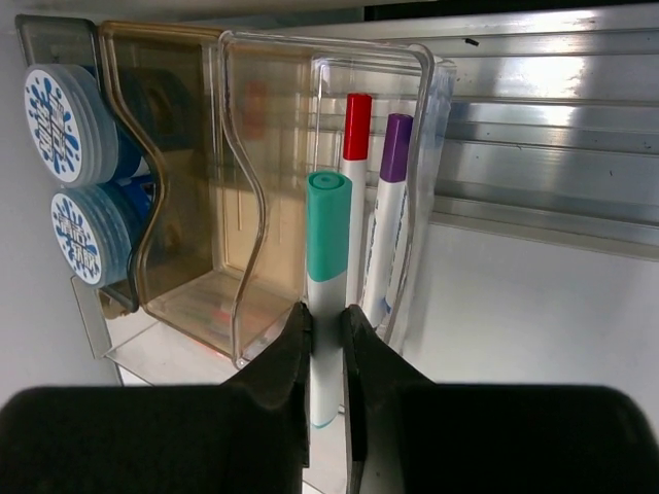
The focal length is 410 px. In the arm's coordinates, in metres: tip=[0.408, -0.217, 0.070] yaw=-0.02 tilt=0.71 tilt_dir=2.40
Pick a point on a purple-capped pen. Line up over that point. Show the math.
Purple-capped pen: at (389, 196)
Where the gripper would land: (407, 246)
Gap right in the picture ~ -0.010 m
Gap up in the picture ~ 0.026 m
Picture right, in the arm's axes = (cos(yaw), sin(yaw)) = (cos(-0.02), sin(-0.02)) = (1.000, -0.020)
Picture up, in the arm's axes = (-sin(yaw), cos(yaw)) = (0.020, 1.000)
Move = gap right * picture right + gap up * picture up = -0.010 * (1.000, -0.020) + 0.026 * (0.020, 1.000) = (-0.009, 0.026) m
Target = tip + move = (0.408, -0.217) + (-0.009, 0.026) = (0.399, -0.191) m
Distance to move = sqrt((-0.009)**2 + 0.026**2) = 0.028 m
Lined up before the move (within 0.02 m)? 0.028 >= 0.02, so no
